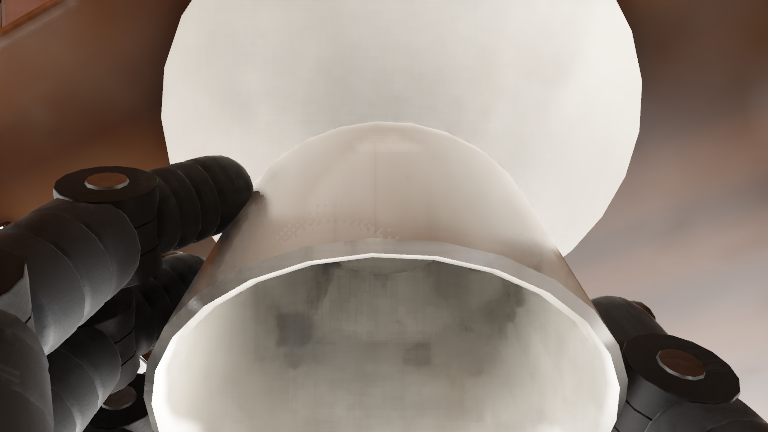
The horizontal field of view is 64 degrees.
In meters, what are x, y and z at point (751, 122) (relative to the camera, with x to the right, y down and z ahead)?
(0.112, -0.029, 0.187)

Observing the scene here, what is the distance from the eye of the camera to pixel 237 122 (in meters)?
0.176

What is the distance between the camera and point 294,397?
0.489ft

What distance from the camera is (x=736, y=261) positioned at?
0.219 m

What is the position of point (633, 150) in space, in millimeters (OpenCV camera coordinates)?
(78, -21, 192)

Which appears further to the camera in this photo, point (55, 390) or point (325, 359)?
point (325, 359)

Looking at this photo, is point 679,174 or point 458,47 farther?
point 679,174

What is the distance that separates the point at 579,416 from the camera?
120mm

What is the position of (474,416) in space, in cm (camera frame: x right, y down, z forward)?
(2.2, 4.8, 14.6)

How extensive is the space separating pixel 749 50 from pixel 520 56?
0.220ft

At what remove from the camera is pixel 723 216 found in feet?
0.680

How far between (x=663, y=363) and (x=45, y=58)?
17.4 cm

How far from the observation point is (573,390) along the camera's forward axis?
0.401 ft

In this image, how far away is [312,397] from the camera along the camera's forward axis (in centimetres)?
15.2

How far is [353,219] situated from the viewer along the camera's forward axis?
91mm

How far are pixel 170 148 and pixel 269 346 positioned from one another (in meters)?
0.067

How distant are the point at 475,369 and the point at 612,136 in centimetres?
7.9

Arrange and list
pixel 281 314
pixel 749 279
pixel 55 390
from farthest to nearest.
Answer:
pixel 749 279 → pixel 281 314 → pixel 55 390

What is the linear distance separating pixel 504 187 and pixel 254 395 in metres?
0.074

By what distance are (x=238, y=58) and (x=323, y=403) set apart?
9.3 centimetres

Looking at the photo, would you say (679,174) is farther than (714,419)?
Yes

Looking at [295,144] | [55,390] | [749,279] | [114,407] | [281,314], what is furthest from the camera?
[749,279]

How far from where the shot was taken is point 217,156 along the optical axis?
12.0 cm
